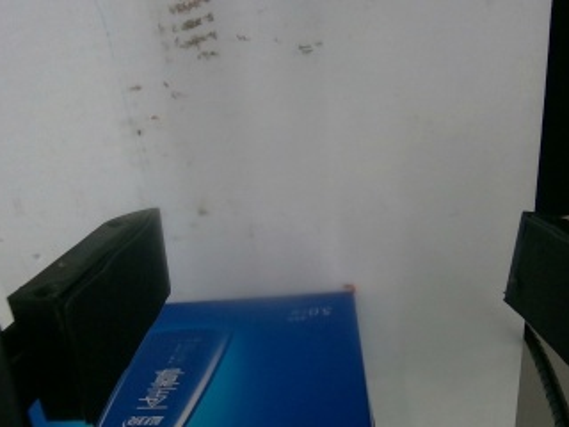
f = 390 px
Of pixel (256, 331) and pixel (504, 370), the one sitting further away is pixel (504, 370).
How much farther pixel (425, 228) is than pixel (468, 31) from the camera: 1.8 in.
Looking through the camera, pixel (324, 287) is about 12.7 in away.
The vector from pixel (256, 331) to pixel (504, 370) has a length of 9.0 in.
From the lens, pixel (152, 193) is about 12.2 in away.
Measured in 3D, the distance from pixel (468, 31) to pixel (324, 287) is 8.5 in.
The camera depth at pixel (139, 31) is 10.7 in.
